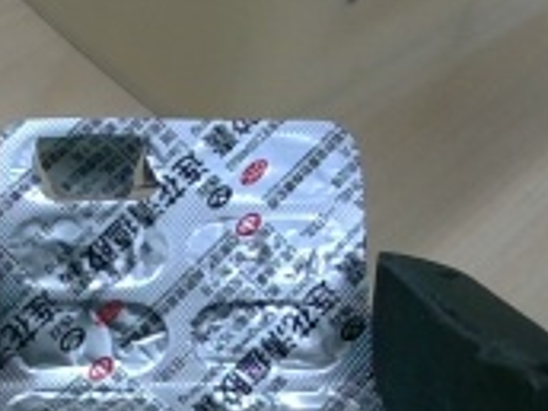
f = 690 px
What's the z-distance of the silver blister pack located at [176, 355] from the camera? Roughly is fine. Spell it out. Ten centimetres
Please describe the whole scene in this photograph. A silver blister pack, seen from its foil side and printed with dark Chinese characters and small red oval marks, lies on a light wood-toned surface. One of its pockets appears to be torn open. A dark gripper finger is visible at the lower right, and a plain beige area extends across the top.
Where along the depth axis is the spot at [323, 253], counting from the camera? Roughly is fine. Spell it out. Eleven centimetres
Could you work out the distance between the silver blister pack located at [176, 355] and the spot at [157, 49]? Roughly is fine. Spell it out. Eleven centimetres
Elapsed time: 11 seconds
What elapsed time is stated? 11 seconds
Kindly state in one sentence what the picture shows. The picture shows a close view of a foil blister pack with Chinese printing on a light wood-toned surface, with a dark gripper finger beside it.
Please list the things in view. Blister pack, dark gripper finger, wood-toned surface
